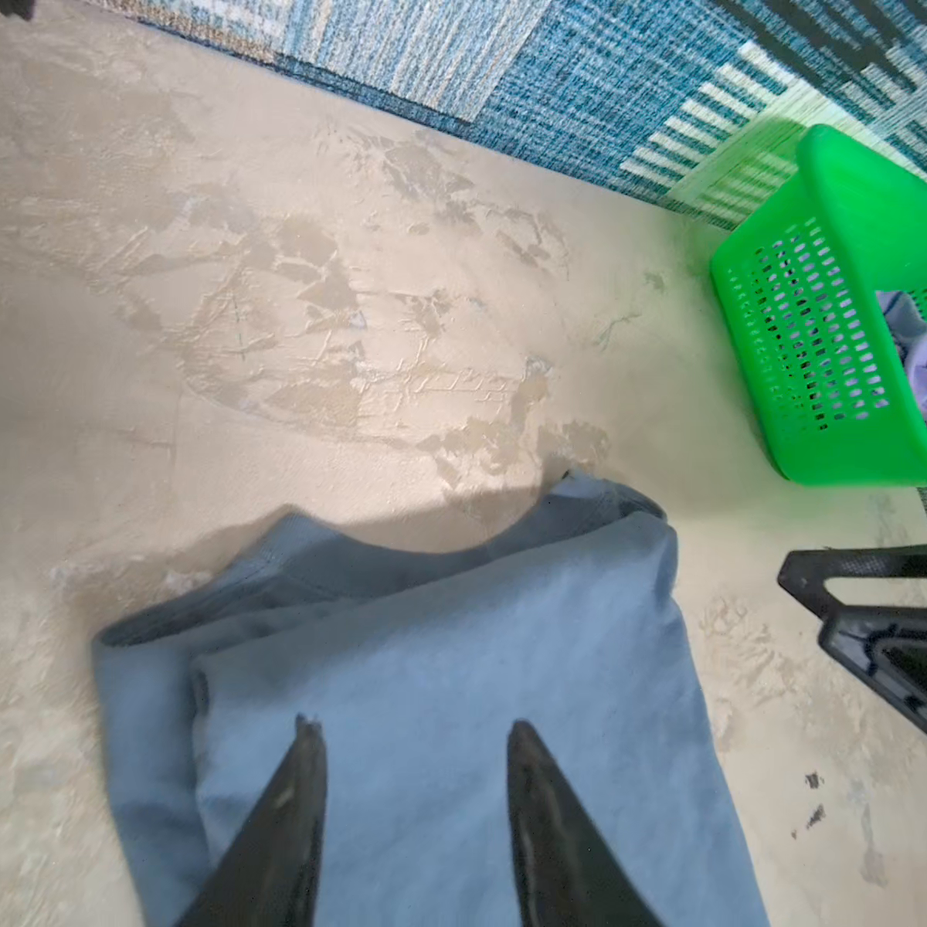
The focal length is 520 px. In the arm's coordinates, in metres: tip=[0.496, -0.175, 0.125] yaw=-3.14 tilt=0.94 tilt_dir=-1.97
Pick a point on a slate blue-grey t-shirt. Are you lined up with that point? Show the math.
Slate blue-grey t-shirt: pixel (411, 648)
Going straight down, the gripper lands at: (300, 719)
Error right in the picture: about 0.037 m
Error up in the picture: about 0.018 m
Picture right, in the arm's axes = (cos(yaw), sin(yaw)) = (cos(-3.14), sin(-3.14)) = (-1.000, -0.002)
Picture up, in the arm's axes = (-sin(yaw), cos(yaw)) = (0.002, -1.000)
Move = error right * picture right + error up * picture up = 0.037 * (-1.000, -0.002) + 0.018 * (0.002, -1.000) = (-0.037, -0.018) m
New position = tip + move = (0.496, -0.175) + (-0.037, -0.018) = (0.459, -0.193) m
Length of the move = sqrt((-0.037)^2 + (-0.018)^2) = 0.041 m
Lined up (within 0.02 m)? 0.041 >= 0.02, so no
